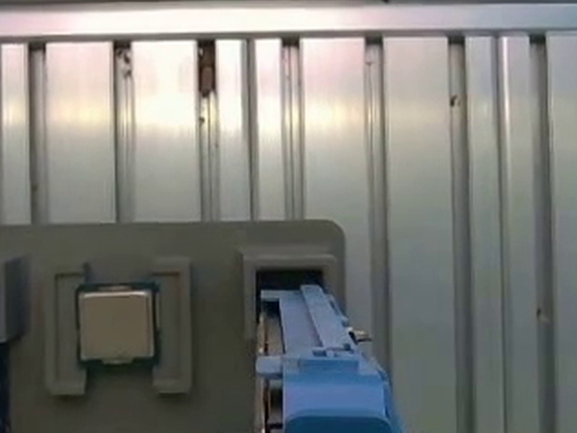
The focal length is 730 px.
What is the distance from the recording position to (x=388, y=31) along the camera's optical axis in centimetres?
34.4

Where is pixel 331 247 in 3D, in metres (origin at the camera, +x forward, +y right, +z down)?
(0.337, 0.020, 0.014)

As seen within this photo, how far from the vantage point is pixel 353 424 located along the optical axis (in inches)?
4.85

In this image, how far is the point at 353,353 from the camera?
0.15 metres

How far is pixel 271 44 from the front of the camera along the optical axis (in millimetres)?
341

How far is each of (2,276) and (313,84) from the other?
164mm

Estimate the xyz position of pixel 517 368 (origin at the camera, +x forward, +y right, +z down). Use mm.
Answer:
(352, 110, 73)

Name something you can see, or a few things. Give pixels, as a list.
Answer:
- tray (280, 276)

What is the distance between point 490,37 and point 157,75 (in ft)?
0.53

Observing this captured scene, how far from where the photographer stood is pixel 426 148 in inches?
13.66

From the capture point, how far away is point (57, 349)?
321mm

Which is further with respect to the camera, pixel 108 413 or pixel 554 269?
pixel 554 269

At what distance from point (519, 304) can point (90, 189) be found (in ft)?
0.69

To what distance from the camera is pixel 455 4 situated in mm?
347

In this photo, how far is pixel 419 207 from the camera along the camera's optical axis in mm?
347

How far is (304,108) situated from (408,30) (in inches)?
2.46

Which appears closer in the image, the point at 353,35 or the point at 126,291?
the point at 126,291
